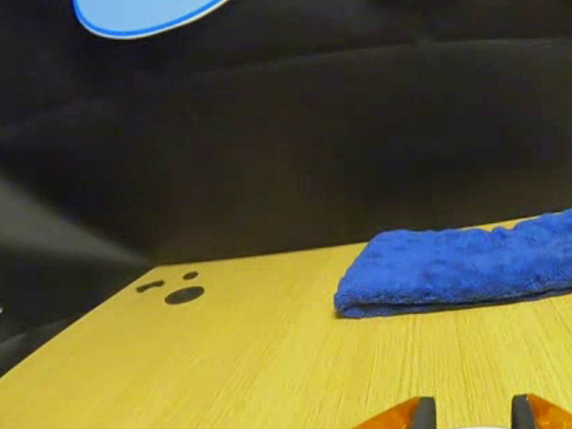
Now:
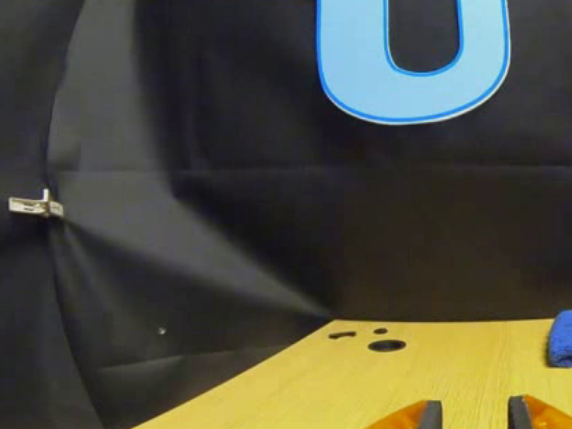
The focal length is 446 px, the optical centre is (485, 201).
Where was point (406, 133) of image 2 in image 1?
[163, 43]
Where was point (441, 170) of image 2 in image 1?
[205, 80]
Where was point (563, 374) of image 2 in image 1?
[350, 328]
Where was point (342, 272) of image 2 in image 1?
[144, 212]
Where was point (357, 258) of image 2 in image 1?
[145, 198]
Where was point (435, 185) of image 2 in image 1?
[202, 99]
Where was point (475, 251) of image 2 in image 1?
[261, 172]
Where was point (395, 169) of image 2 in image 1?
[159, 88]
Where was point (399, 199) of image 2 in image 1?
[169, 122]
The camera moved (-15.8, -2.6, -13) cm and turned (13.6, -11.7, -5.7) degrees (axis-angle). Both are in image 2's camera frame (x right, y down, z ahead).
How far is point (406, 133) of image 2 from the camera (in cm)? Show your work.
Same point in image 1: (163, 43)
Lens distortion: too large to triangulate
Depth by eye ≈ 63.3 cm
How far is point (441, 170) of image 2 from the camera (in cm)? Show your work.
Same point in image 1: (205, 80)
Lens distortion: too large to triangulate
Depth by eye ≈ 65.3 cm
